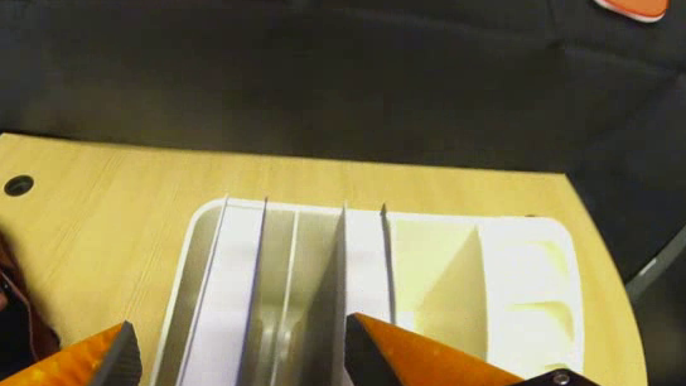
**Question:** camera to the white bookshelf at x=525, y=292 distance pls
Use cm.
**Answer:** Around 32.6 centimeters.

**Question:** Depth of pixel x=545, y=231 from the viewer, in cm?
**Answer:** I'd estimate 36.0 centimeters.

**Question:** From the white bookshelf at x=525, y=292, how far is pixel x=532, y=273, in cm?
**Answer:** It comes to 2.3 centimeters.

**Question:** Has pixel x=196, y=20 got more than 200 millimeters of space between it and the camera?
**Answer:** yep

